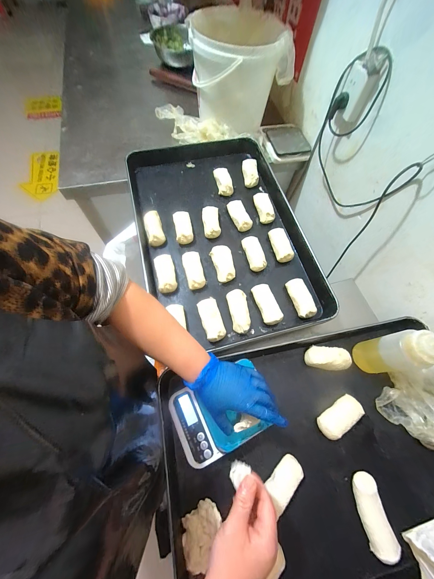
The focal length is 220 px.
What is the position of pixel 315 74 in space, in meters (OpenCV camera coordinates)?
(0.308, -0.670, 0.685)

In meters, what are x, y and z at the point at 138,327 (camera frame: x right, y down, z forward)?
(-0.114, 0.056, 0.315)

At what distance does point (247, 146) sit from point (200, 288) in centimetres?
50.3

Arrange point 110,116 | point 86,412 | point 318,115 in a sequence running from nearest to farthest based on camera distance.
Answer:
point 86,412
point 318,115
point 110,116

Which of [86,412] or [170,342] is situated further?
[170,342]

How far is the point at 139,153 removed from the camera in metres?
0.634

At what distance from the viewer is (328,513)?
1.250 ft

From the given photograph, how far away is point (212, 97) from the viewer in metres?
0.704

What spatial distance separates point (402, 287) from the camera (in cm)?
53.4

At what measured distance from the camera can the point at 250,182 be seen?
25.63 inches

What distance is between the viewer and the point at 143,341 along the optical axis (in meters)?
0.321

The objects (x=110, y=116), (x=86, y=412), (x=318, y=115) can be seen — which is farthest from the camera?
(x=110, y=116)

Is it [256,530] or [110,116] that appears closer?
[256,530]

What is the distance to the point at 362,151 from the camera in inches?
22.27

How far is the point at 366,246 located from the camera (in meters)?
0.599

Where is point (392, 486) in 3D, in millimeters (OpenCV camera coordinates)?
(321, 361, 391)

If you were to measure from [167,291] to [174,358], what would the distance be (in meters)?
0.194

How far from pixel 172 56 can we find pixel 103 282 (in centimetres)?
113.6

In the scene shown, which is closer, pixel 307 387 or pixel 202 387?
pixel 202 387

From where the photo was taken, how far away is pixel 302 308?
19.21 inches

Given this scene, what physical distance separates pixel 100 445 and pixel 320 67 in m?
1.031

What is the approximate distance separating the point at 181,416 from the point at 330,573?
0.342 meters

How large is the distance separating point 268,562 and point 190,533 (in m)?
0.175
